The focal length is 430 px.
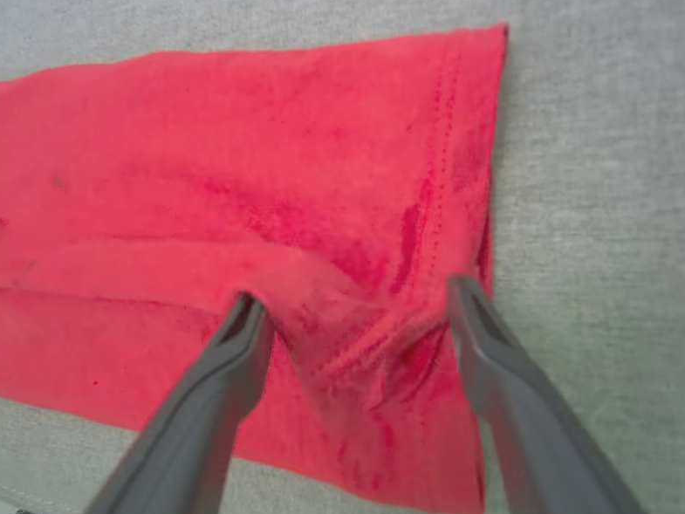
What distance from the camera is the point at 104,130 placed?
6.74 inches

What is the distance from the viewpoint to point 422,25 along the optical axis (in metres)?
0.140

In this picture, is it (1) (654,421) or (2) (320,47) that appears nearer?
(1) (654,421)

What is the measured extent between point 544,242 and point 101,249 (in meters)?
0.156

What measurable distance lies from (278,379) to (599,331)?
0.092 metres

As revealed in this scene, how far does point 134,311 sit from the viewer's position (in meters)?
0.162

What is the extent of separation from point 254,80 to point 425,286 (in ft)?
0.311

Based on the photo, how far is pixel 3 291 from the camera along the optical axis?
0.618 feet

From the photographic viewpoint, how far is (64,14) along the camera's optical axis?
219 mm

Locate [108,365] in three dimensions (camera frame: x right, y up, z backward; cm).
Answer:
(-9.1, -4.2, -16.6)

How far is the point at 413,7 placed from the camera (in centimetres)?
14.2

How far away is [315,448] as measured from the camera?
0.430 ft

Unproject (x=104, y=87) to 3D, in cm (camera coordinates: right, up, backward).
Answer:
(-9.7, 6.9, -17.4)

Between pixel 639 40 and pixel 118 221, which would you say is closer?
pixel 639 40

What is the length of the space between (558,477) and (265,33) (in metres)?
0.167

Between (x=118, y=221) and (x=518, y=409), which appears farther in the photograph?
(x=118, y=221)

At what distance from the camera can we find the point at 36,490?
0.176 meters

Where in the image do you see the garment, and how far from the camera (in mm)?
[193,155], 156 mm
